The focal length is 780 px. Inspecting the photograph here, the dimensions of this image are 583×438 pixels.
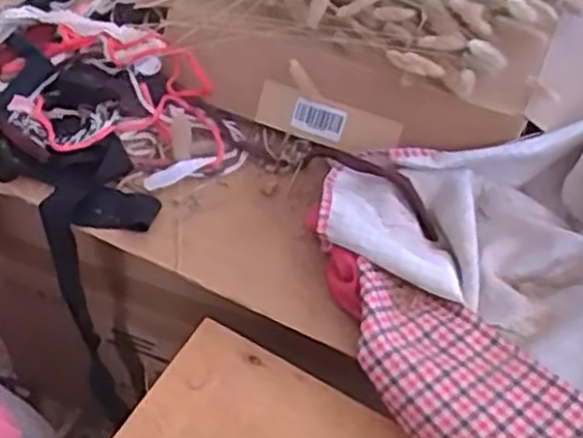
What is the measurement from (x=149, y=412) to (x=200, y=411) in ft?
0.13

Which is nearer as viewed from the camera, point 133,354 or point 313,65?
point 313,65

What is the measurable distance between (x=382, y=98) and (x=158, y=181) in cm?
21.5

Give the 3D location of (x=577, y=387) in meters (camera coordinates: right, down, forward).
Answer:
(0.191, 0.113, 0.550)

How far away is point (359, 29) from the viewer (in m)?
0.68

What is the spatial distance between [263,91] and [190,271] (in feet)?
0.64

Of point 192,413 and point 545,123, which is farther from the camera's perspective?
point 545,123

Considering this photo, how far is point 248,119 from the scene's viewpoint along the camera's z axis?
0.76 meters

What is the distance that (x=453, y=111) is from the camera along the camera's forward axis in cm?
68.3

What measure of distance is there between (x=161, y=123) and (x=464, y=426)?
39.1 cm

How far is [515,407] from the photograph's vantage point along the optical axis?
0.55 meters

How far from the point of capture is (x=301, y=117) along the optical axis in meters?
0.73

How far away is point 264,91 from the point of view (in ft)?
2.40

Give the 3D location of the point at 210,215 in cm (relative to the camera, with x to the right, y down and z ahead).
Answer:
(-7.2, -0.3, 69.3)

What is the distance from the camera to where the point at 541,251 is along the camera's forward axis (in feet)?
2.10

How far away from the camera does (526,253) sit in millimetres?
646

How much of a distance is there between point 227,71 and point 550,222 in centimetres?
31.7

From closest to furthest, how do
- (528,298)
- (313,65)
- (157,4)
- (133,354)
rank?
(528,298) → (313,65) → (157,4) → (133,354)

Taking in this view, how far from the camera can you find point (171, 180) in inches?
27.96

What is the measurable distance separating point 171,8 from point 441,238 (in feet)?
1.12

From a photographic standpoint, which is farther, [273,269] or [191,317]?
[191,317]

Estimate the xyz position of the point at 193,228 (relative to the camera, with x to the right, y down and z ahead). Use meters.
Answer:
(-0.086, 0.008, 0.685)

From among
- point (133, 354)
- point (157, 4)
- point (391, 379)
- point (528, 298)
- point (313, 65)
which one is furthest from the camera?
point (133, 354)
